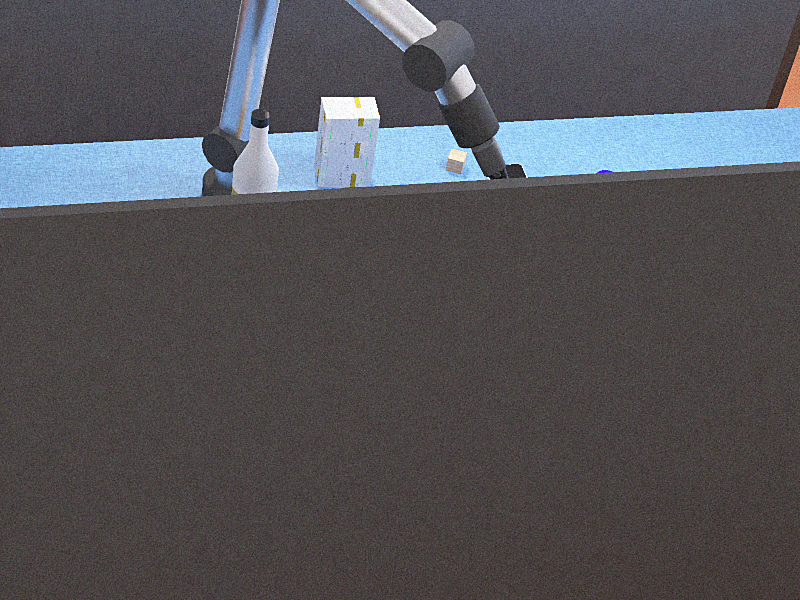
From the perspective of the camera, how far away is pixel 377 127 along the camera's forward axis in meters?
2.993

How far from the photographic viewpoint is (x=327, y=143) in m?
2.999

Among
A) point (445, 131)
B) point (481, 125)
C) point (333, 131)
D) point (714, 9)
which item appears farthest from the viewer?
point (714, 9)

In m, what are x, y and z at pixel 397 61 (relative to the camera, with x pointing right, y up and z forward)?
(-0.005, 0.492, 3.432)

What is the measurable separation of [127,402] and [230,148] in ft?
2.064

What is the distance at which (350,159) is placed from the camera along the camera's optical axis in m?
3.035

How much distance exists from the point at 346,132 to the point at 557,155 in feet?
1.535

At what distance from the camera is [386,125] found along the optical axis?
3.547 meters

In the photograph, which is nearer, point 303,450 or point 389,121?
point 303,450

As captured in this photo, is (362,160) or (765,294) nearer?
(765,294)

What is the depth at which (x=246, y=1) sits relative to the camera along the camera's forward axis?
8.845ft

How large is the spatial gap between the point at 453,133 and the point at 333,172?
19.75 inches

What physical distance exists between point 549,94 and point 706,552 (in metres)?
1.074

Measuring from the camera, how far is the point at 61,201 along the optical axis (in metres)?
2.957

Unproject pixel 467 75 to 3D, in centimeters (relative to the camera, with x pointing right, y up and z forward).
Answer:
(10.4, 34.5, 255.6)

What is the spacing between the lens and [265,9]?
2696mm

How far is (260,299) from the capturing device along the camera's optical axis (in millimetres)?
2344
